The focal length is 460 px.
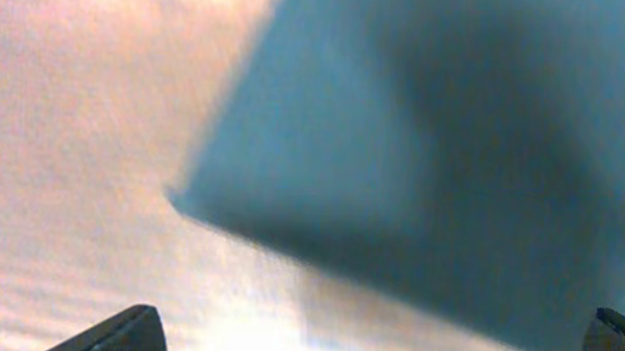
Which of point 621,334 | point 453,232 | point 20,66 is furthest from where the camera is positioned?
point 20,66

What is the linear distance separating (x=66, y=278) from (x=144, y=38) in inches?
4.90

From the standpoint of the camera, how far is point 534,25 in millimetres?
225

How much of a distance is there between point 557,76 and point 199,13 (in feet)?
0.63

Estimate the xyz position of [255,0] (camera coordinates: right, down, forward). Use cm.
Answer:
(-3.0, -9.5, 25.1)

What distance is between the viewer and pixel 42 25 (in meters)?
0.25

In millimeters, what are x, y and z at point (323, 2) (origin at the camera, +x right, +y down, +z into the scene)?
(6, -92, 241)

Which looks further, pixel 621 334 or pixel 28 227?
pixel 28 227

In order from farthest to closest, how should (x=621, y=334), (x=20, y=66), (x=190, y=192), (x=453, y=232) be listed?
1. (x=20, y=66)
2. (x=190, y=192)
3. (x=453, y=232)
4. (x=621, y=334)

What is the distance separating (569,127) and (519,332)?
103mm

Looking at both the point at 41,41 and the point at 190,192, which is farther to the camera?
the point at 41,41

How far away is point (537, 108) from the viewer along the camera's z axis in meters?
0.22

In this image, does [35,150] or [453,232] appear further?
[35,150]

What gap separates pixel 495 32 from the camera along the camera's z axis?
8.83 inches

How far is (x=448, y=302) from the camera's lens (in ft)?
0.68

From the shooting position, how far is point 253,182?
0.23m

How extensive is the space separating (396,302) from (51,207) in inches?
6.64

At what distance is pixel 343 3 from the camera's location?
0.778 ft

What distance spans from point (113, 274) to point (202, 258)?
0.04 meters

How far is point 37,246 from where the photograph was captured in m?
0.23

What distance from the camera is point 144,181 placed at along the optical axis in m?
0.23

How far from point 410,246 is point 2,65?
22.5 cm

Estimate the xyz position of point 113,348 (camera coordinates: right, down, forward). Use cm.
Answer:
(-3.6, 3.2, 8.9)
